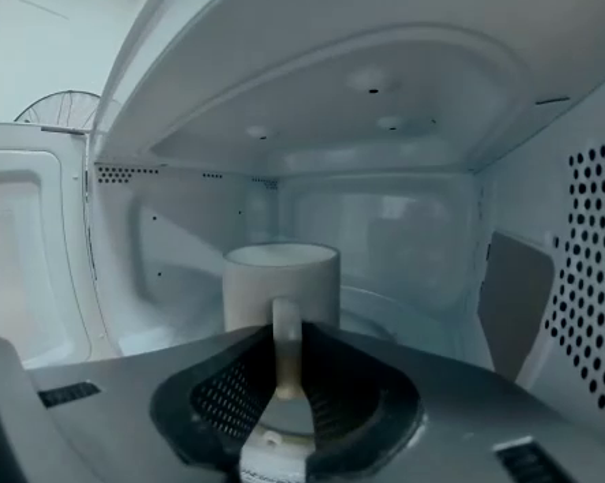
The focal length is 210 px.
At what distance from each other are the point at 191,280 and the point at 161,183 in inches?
4.87

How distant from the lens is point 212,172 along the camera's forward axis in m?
0.242

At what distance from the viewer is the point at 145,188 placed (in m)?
0.174

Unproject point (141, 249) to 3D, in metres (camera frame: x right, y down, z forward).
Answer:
(-0.167, 0.011, 0.180)

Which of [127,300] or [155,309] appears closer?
[127,300]

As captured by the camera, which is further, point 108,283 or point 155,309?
point 155,309

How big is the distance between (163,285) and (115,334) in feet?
0.247

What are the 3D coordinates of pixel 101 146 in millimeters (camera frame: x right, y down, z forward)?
(-146, -67, 101)

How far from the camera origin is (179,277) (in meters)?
0.225

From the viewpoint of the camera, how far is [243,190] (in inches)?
11.81

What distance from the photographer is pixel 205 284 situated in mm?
256

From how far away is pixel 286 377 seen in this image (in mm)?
99

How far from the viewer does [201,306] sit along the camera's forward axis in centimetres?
25.0

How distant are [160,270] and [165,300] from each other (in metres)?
0.037

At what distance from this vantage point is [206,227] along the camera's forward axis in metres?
0.251

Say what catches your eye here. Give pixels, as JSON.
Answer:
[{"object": "cup", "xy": [280, 280]}]

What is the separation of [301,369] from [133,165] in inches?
8.81
